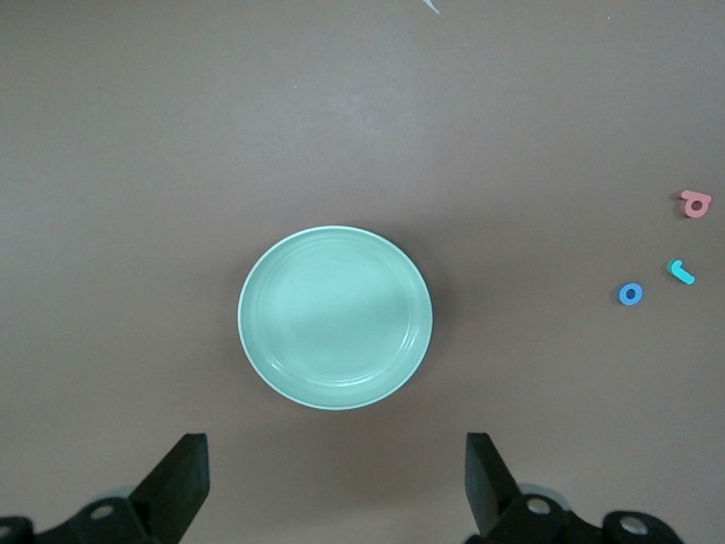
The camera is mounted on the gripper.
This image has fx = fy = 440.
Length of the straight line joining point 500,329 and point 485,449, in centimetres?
roughly 36.5 centimetres
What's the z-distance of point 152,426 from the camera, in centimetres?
roughly 50.0 centimetres
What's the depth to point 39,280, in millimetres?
roughly 458 millimetres
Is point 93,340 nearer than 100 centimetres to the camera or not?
yes
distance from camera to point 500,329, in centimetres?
roughly 48.1 centimetres
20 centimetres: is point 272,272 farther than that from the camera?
yes
